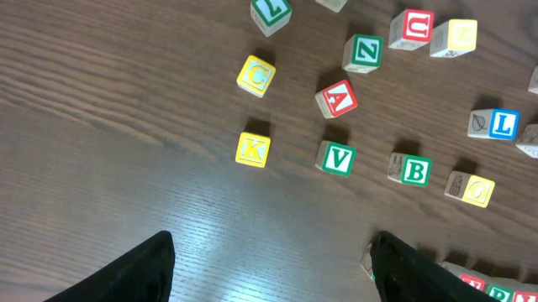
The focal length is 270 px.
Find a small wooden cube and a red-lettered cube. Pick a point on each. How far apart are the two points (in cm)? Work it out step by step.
Small wooden cube: pixel (363, 49), depth ≈ 26.8 cm
Red-lettered cube: pixel (334, 97), depth ≈ 27.1 cm
Difference across the image ≈ 5.6 cm
Depth difference = 27.1 − 26.8 = 0.3 cm
Total distance = √(difference across the image² + depth difference²) = √(5.6² + 0.3²) = 5.6 cm
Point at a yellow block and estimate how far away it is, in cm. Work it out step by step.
Location: (479, 190)
Edges: (474, 205), (483, 177)
Size in pixels = √((483 − 474)² + (205 − 177)²) = 29 px
True size ≈ 3.0 cm
Depth = focal length × true size / size in pixels = 270 × 3.0 / 29 = 27.9 cm
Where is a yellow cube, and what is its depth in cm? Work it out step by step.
Location: (256, 75)
Edges: (248, 90), (263, 61)
Size in pixels = √((263 − 248)² + (90 − 61)²) = 33 px
True size ≈ 3.1 cm
Depth = focal length × true size / size in pixels = 270 × 3.1 / 33 = 25.4 cm
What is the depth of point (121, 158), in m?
0.293
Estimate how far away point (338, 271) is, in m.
0.318
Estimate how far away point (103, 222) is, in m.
0.297
